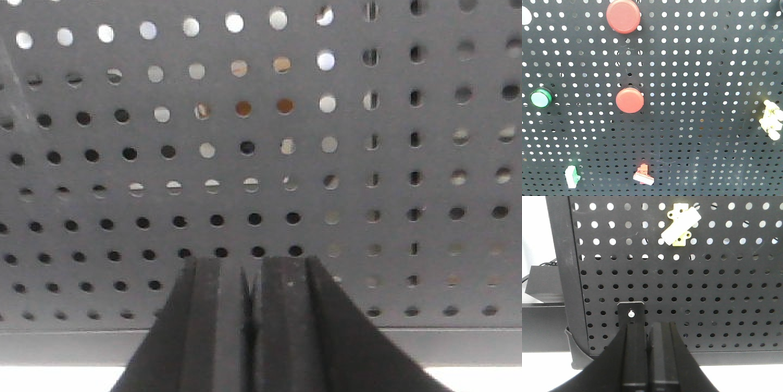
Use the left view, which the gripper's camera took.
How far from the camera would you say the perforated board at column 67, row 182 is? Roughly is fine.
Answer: 222 mm from the camera.
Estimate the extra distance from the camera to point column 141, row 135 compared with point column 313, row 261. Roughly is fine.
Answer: Something like 105 mm.
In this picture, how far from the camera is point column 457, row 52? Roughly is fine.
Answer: Close to 187 mm.
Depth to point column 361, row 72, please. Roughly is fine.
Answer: Depth: 192 mm.
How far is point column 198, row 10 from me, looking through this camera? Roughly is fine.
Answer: 187 mm or so.
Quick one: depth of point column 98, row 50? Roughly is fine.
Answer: It's roughly 196 mm from the lens.
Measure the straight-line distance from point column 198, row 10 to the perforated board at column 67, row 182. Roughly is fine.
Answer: Just about 90 mm.
